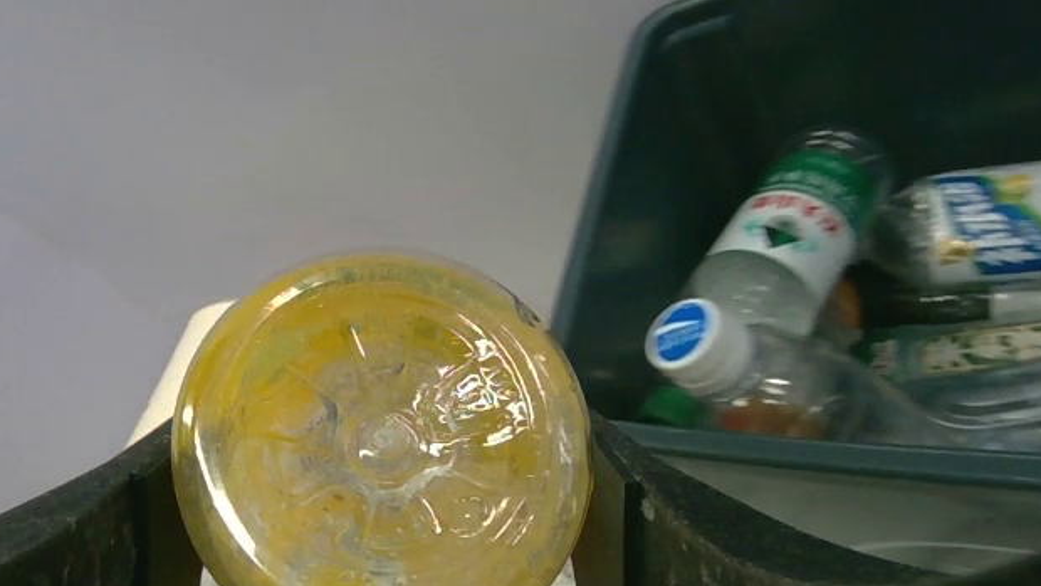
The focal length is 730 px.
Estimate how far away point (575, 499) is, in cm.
11.0
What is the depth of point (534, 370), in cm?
11.7
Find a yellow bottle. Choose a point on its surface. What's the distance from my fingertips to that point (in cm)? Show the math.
Where the fingertips would meet: pixel (387, 417), depth ≈ 14.9 cm
Yellow bottle: pixel (383, 418), depth ≈ 11.1 cm
Forward = object depth − fingertip depth = 11.1 − 14.9 = -3.8 cm
Right of the fingertips ≈ 0.1 cm
Down from the fingertips ≈ -0.4 cm
Total distance = √(forward² + right² + down²) = √((-3.8)² + 0.1² + (-0.4)²) = 3.8 cm
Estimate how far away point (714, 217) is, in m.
0.445
